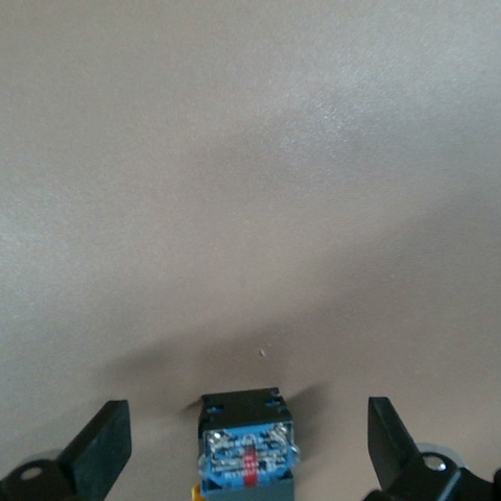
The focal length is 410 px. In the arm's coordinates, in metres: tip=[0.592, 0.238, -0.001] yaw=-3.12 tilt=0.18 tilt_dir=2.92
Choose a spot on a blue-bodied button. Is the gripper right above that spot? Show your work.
Blue-bodied button: pixel (246, 447)
Spot straight below the gripper: (251, 408)
Offset right in the image: about -0.004 m
Offset up in the image: about -0.006 m
Image right, in the arm's axes = (cos(yaw), sin(yaw)) = (cos(-3.12), sin(-3.12)) = (-1.000, -0.022)
Image up, in the arm's axes = (-sin(yaw), cos(yaw)) = (0.022, -1.000)
Move = offset right * image right + offset up * image up = -0.004 * (-1.000, -0.022) + (-0.006) * (0.022, -1.000) = (0.004, 0.006) m
Target = tip + move = (0.592, 0.238) + (0.004, 0.006) = (0.596, 0.244) m
Length of the move = sqrt(0.004^2 + 0.006^2) = 0.007 m
Lined up (within 0.02 m)? 0.007 < 0.02, so yes
